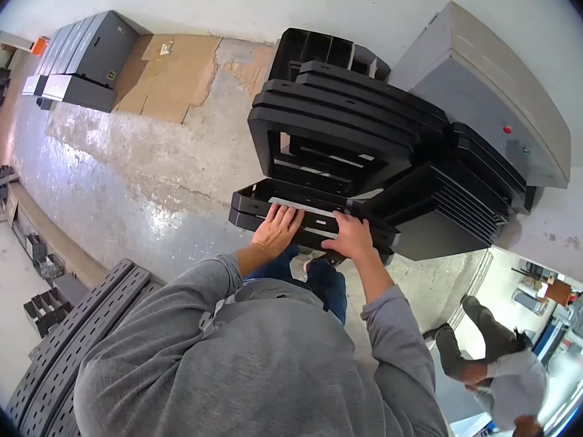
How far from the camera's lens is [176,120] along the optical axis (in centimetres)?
120.2

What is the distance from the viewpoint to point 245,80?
1166 mm

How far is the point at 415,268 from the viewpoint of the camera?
1.36 meters

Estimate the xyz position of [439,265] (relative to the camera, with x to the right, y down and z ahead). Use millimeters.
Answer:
(1046, 344, 1347)

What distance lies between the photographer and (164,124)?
1.21m

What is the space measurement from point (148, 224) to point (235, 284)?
47.42 inches

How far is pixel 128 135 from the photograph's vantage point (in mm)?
1203

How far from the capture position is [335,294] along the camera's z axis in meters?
0.75

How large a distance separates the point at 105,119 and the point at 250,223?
1.66 meters

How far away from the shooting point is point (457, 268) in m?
1.33

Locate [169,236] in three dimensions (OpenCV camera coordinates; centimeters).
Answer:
(-78.4, 11.9, 131.1)

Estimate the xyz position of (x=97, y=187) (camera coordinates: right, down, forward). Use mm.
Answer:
(-1464, -222, 1247)

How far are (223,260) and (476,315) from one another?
195.9 cm

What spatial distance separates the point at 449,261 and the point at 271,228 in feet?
4.82

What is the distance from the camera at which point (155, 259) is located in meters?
1.31

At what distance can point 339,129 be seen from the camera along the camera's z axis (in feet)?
1.90

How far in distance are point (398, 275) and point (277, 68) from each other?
1356 mm

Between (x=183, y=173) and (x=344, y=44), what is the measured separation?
3.716 ft

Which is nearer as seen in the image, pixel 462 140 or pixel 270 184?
pixel 462 140
